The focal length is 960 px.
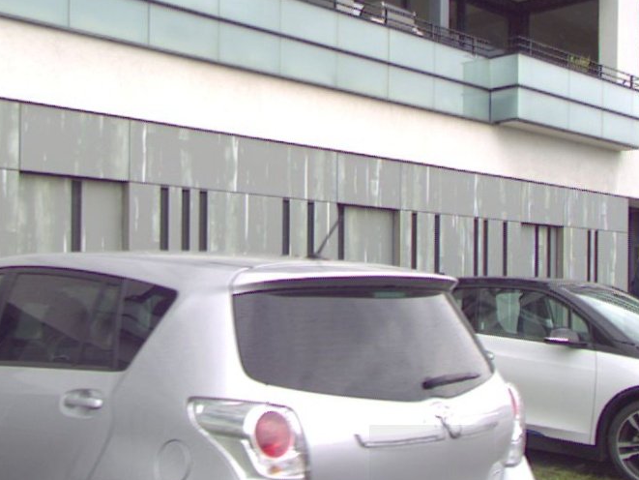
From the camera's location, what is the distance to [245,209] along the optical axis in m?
13.1

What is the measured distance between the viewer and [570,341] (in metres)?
9.70

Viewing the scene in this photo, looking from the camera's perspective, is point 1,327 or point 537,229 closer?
point 1,327

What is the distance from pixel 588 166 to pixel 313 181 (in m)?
8.19

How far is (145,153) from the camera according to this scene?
11858 mm

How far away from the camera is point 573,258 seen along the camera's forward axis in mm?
19924

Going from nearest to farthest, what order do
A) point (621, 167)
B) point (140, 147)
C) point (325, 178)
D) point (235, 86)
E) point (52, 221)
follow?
point (52, 221) < point (140, 147) < point (235, 86) < point (325, 178) < point (621, 167)

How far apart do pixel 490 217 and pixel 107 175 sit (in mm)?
8315

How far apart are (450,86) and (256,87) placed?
481 centimetres

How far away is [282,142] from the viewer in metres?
13.7

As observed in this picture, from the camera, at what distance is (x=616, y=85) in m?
20.1

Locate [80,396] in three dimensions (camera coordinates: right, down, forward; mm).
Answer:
(-922, 580, 3589)

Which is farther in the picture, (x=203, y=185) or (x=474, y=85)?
(x=474, y=85)

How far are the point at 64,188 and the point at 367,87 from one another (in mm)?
5891

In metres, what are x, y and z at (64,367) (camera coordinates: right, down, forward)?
(-1.02, 0.49, 3.71)

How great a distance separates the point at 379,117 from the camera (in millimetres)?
15362

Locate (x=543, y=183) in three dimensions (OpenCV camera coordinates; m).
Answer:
(4.16, -1.01, 19.08)

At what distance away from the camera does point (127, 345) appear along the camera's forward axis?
353 centimetres

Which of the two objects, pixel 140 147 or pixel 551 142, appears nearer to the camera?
pixel 140 147

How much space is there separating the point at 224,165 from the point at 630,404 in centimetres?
655

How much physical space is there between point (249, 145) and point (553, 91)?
292 inches

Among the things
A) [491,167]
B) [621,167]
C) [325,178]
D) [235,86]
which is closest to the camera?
[235,86]

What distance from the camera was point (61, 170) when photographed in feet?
35.7
